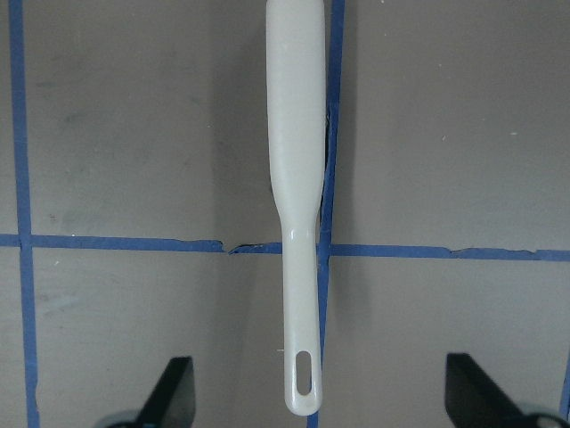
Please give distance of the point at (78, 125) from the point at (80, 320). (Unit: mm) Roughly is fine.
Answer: 158 mm
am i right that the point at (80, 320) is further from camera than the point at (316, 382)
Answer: yes
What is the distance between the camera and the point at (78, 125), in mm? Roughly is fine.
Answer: 314 mm
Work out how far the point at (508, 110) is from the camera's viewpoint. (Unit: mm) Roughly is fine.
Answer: 337 mm
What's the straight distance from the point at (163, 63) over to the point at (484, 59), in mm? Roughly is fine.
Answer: 252 mm
